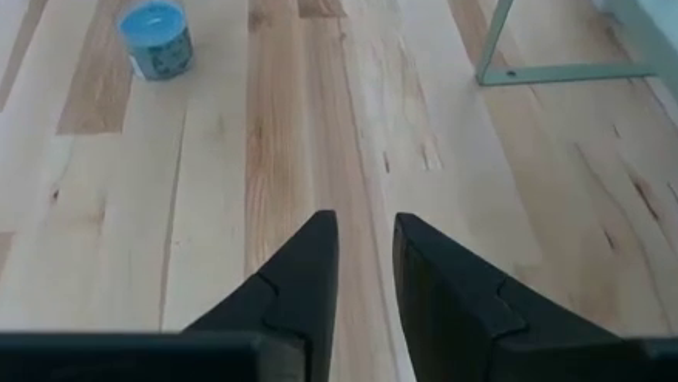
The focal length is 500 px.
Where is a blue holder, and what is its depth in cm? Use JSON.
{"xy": [152, 22], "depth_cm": 36.4}
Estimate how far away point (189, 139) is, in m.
0.344
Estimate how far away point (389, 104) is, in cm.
36.6
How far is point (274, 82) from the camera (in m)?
0.378
